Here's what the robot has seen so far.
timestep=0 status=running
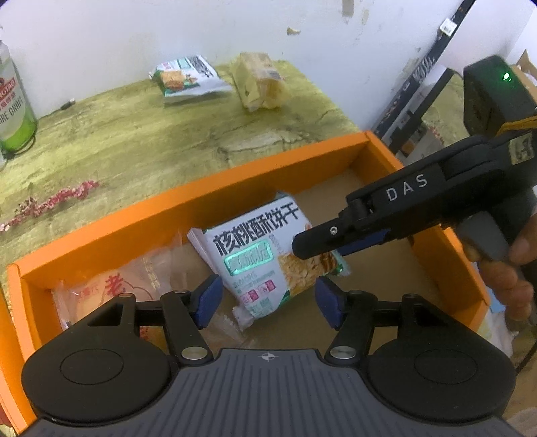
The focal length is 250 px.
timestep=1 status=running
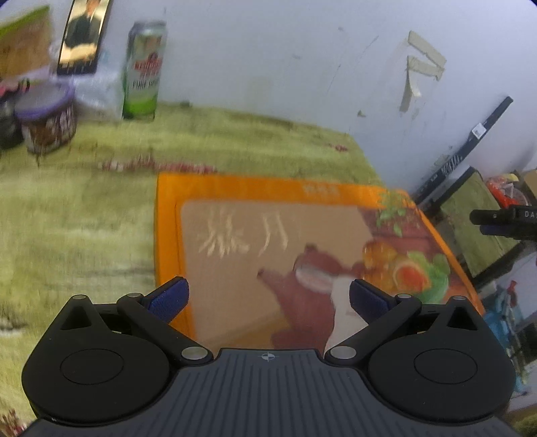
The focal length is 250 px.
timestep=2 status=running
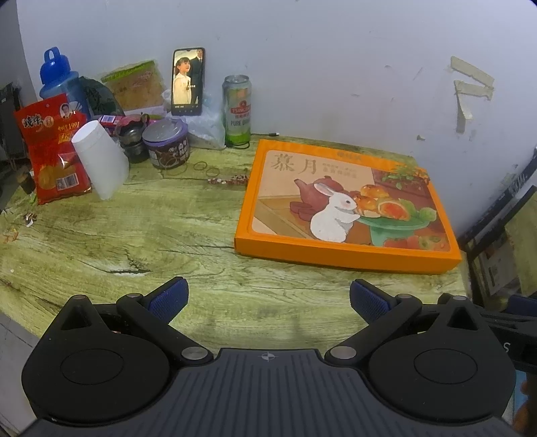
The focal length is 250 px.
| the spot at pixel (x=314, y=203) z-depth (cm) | 40.8 |
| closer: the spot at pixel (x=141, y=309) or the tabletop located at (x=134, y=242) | spot at pixel (x=141, y=309) |
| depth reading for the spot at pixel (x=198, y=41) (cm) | 43.6 |
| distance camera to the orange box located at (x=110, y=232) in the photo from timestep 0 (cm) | 15.1 |
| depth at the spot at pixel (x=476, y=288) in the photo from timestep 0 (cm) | 19.1 |
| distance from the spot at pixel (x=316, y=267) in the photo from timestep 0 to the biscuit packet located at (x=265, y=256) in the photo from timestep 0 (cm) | 4.0 |
